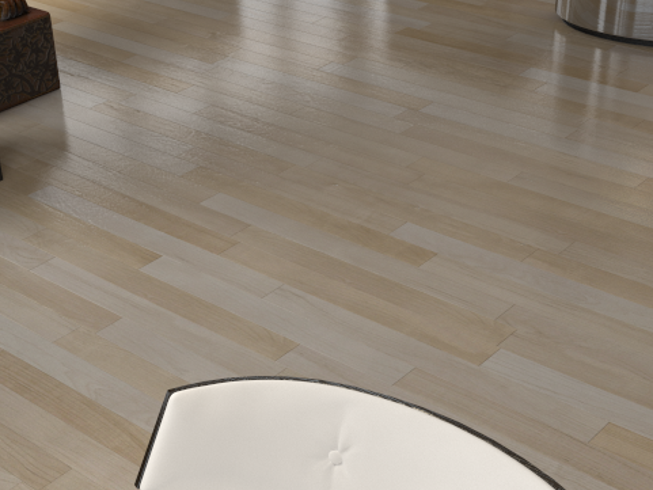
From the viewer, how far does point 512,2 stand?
17.8ft

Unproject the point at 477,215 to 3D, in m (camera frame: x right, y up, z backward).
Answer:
(0.46, 0.09, -3.69)

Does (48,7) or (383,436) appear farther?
(48,7)

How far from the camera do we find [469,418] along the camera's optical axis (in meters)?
2.81

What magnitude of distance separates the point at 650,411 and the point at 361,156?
1.55 metres

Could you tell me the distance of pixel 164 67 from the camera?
483cm

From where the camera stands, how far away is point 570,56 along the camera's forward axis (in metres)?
4.83

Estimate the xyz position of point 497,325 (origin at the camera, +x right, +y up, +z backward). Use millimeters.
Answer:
(445, -211, -3159)

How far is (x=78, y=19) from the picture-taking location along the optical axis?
17.6 feet

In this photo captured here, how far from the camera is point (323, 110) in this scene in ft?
14.5

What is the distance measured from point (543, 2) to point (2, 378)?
332cm

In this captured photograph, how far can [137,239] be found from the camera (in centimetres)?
359

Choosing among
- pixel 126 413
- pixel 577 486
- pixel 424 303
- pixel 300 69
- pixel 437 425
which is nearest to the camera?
pixel 437 425

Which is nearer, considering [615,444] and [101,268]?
[615,444]

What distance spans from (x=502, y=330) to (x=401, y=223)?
634 millimetres

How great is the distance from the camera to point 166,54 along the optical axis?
4950 millimetres

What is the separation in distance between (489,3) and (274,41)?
1.02 meters

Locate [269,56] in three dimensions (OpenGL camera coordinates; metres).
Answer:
(-0.23, 0.77, -4.91)

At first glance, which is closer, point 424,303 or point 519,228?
point 424,303

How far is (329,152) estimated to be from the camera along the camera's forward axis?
410 centimetres

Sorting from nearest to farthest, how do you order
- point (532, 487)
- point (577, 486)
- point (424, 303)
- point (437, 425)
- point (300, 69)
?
point (532, 487) < point (437, 425) < point (577, 486) < point (424, 303) < point (300, 69)

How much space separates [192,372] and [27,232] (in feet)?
3.09

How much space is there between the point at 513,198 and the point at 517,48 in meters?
1.32
